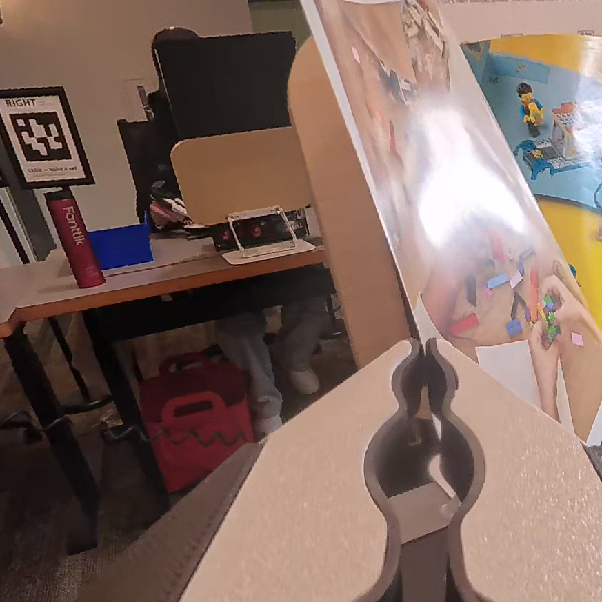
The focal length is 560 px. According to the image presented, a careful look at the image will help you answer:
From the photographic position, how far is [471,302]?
0.533 feet

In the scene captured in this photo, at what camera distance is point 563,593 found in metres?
0.06

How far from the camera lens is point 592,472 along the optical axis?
7.9 cm

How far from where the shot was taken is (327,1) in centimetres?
17.4

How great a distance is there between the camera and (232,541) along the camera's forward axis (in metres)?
0.08

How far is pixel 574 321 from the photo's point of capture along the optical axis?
0.20 metres

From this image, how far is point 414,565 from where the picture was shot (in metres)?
0.39

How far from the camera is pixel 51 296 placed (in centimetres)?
149.7
